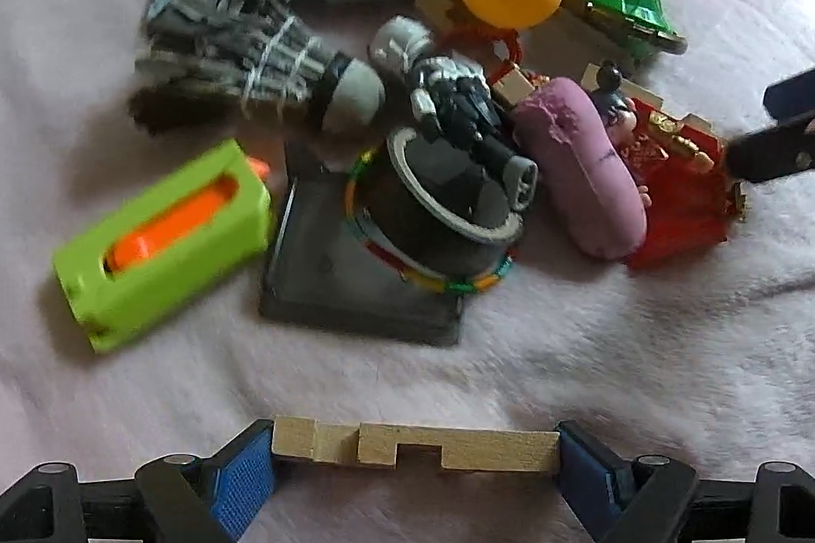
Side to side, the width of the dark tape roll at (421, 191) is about 4.6 centimeters.
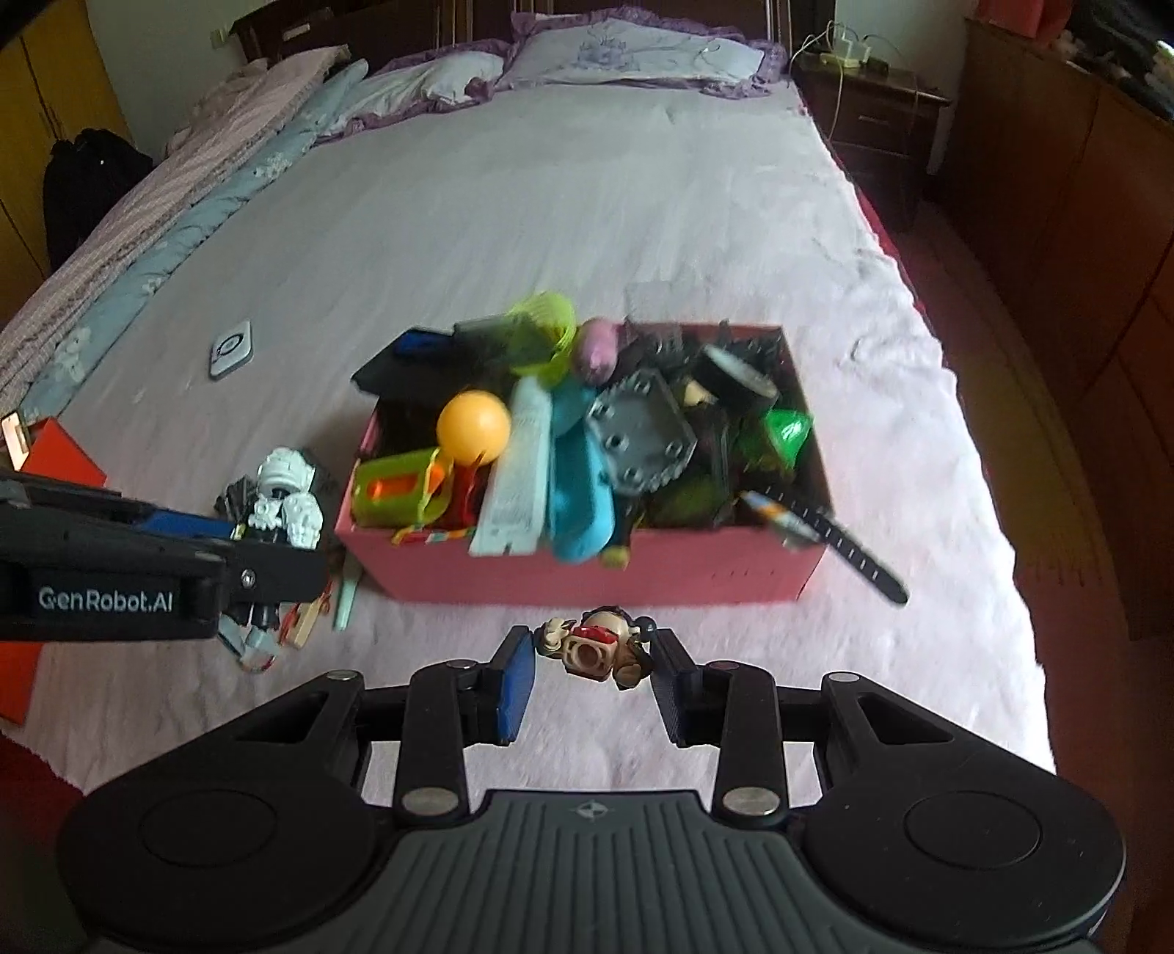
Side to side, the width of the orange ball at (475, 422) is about 3.9 centimeters.
